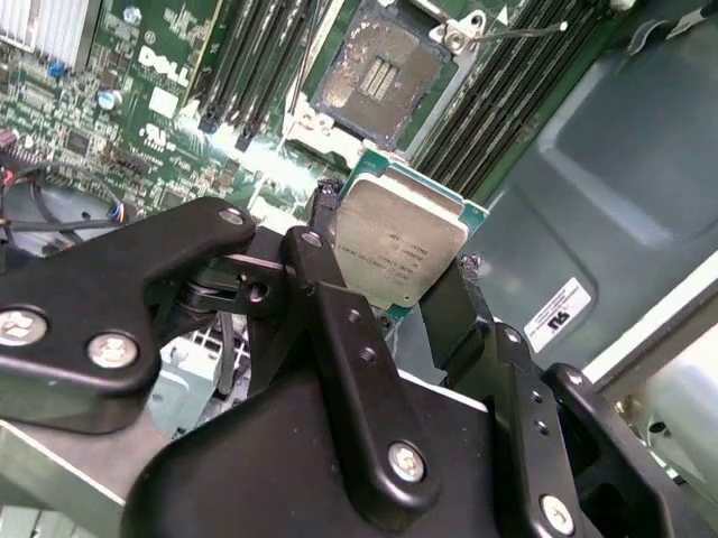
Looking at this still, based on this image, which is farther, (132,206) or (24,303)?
(132,206)

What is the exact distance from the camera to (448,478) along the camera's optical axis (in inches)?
2.86

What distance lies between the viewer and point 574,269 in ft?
0.573

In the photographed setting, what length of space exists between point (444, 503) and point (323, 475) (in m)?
0.020

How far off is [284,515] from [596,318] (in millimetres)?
136

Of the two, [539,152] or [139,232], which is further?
[539,152]

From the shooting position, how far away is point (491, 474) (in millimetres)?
79

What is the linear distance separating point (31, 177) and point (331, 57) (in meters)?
0.186

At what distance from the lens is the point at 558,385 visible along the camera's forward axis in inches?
4.39

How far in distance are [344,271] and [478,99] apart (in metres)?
0.138

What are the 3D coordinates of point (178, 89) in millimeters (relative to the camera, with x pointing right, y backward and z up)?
(-95, -235, 94)

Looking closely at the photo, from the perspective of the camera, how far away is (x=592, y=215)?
0.180 meters

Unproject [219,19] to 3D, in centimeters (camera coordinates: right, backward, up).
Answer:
(-6.1, -19.6, 10.9)

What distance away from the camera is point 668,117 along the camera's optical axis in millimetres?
172

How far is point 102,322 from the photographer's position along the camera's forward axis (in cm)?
6.5

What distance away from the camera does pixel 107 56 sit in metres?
0.226

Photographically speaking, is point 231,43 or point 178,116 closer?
point 231,43

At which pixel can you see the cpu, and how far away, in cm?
[403, 230], 14.5 cm
